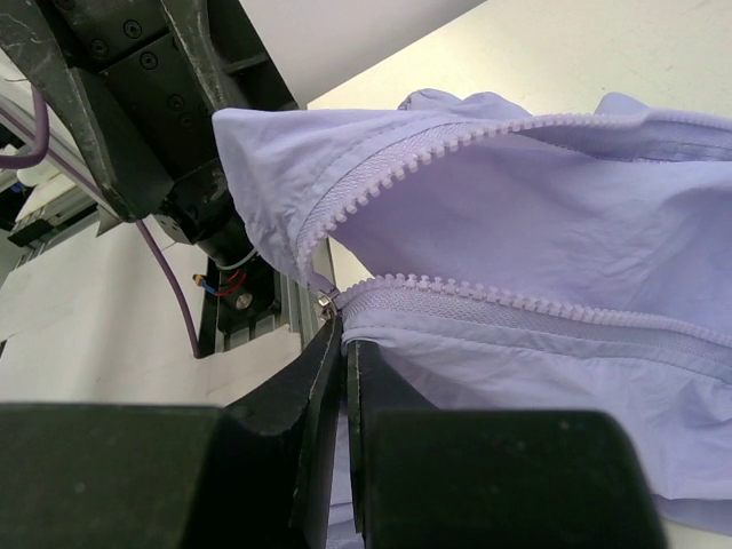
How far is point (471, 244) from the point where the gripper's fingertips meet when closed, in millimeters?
68

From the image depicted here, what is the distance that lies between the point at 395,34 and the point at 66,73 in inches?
24.34

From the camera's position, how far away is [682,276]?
0.198 meters

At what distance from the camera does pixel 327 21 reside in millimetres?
634

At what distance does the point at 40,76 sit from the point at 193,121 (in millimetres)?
57

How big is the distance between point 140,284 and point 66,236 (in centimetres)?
36.4

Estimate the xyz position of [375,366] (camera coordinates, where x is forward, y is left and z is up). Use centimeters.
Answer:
(10.3, -0.2, -2.0)

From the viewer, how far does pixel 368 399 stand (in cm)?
8.3

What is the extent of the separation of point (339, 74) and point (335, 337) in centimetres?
65.8

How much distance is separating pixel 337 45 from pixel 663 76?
0.442 meters

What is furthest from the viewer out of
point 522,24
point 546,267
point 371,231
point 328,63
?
point 328,63

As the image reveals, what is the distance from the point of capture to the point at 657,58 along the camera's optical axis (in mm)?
402

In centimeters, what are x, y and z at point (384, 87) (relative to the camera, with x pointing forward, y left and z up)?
(60.2, -2.5, 26.1)

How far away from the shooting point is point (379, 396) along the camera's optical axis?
85 millimetres

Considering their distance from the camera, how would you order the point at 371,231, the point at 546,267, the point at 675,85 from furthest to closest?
the point at 675,85
the point at 546,267
the point at 371,231

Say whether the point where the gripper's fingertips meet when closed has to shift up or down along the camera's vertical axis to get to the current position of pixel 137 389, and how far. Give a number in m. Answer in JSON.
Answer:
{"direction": "down", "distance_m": 0.096}

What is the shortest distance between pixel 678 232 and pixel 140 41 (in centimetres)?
23.7

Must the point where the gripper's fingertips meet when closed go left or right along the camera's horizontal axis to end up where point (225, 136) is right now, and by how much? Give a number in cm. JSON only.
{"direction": "left", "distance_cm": 3.6}

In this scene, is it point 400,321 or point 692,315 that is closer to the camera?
point 400,321

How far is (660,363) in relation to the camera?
18.3cm

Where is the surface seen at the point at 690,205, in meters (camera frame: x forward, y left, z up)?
(0.191, -0.140, 0.033)

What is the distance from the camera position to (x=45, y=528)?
2.9 centimetres

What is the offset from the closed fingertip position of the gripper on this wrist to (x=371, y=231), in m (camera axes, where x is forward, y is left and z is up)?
(0.018, -0.008, 0.035)

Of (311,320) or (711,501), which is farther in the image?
(311,320)

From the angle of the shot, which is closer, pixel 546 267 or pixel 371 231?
pixel 371 231

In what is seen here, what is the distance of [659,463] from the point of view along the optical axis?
0.651ft

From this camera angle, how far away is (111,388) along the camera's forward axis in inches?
19.12
